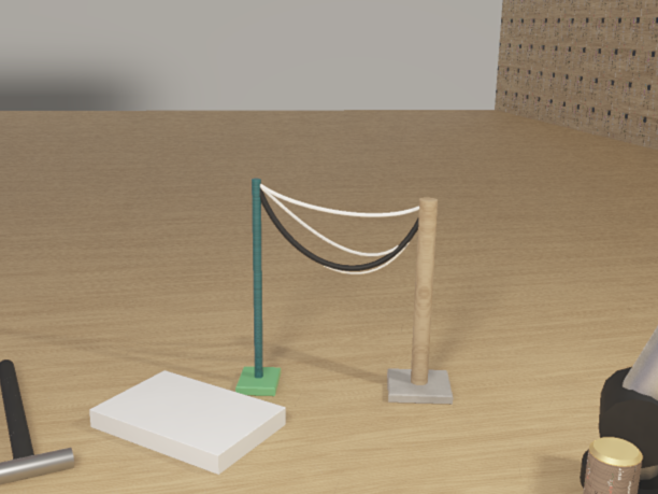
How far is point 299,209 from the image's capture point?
2391mm

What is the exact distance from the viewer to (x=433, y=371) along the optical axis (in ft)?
4.043

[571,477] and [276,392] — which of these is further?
[276,392]

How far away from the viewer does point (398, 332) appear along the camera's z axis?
1.433 metres

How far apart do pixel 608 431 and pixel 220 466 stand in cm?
47.7

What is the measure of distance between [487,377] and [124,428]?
22.73 inches

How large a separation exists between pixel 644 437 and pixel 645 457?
26mm

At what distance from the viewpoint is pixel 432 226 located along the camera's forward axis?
1116 mm

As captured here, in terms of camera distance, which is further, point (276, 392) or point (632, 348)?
point (632, 348)

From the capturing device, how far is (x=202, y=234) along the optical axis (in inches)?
82.27

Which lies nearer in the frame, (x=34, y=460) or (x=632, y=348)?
(x=34, y=460)

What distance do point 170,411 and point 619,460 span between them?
0.601 meters

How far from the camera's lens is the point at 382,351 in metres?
1.346

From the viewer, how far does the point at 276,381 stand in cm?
119.7

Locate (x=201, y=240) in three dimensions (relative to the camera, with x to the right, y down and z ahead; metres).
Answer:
(-0.336, -0.017, 2.027)

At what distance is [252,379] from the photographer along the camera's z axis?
120.0cm

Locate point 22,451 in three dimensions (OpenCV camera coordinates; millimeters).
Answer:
(-386, 257, 974)
